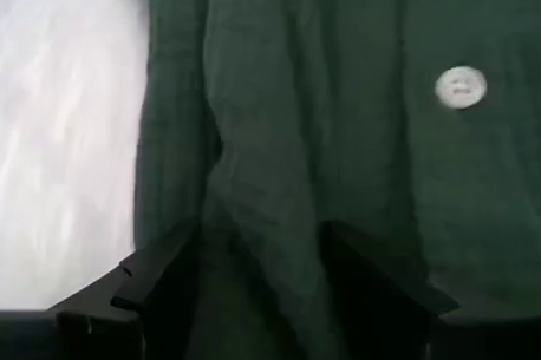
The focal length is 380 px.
the white button relative offset (hand frame): 6 cm to the right, 4 cm up and 1 cm forward.
